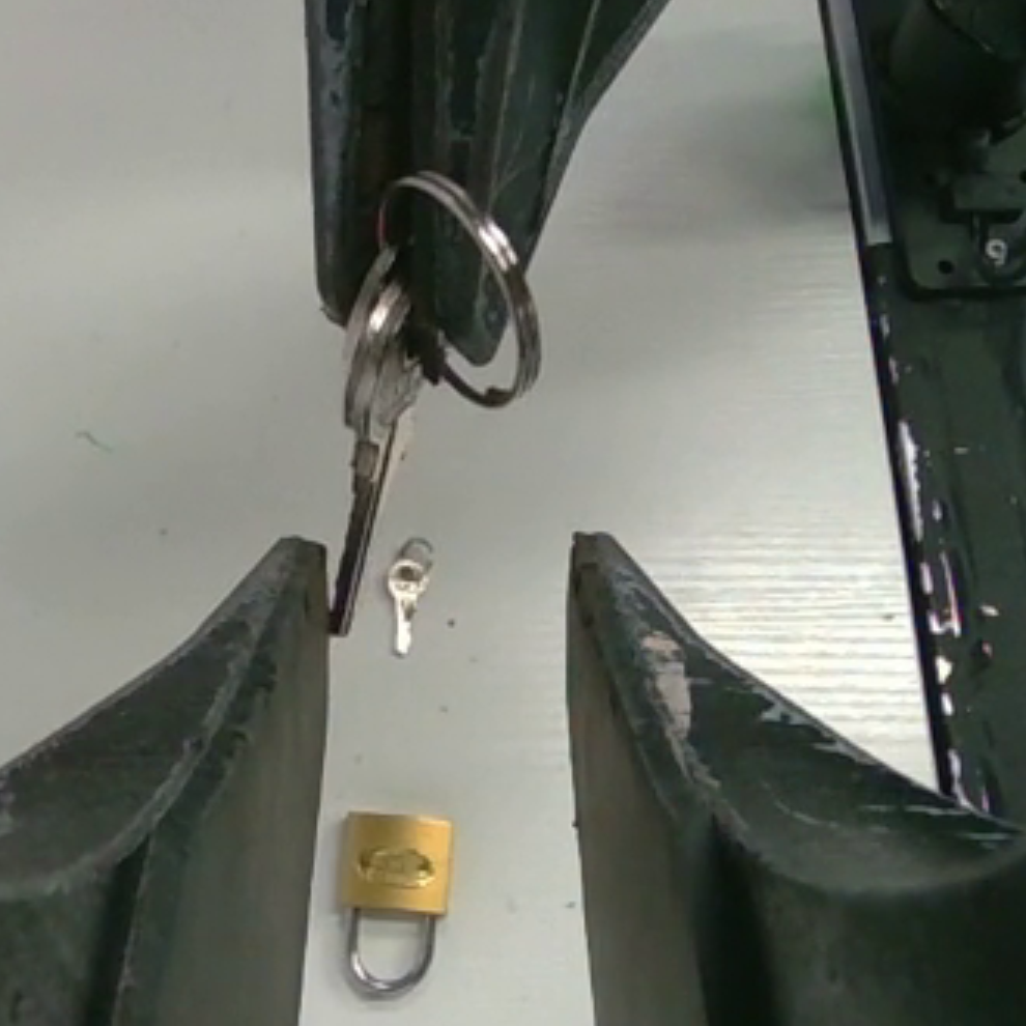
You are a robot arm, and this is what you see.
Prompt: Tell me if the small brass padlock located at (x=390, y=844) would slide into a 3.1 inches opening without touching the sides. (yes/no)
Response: yes

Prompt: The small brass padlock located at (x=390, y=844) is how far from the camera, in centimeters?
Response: 45.9 centimeters

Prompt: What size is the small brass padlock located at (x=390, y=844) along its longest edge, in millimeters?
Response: 59 millimeters

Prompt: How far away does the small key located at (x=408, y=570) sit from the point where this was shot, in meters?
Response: 0.504 meters

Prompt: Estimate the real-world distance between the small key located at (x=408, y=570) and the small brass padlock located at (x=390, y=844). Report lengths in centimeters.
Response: 9.9 centimeters

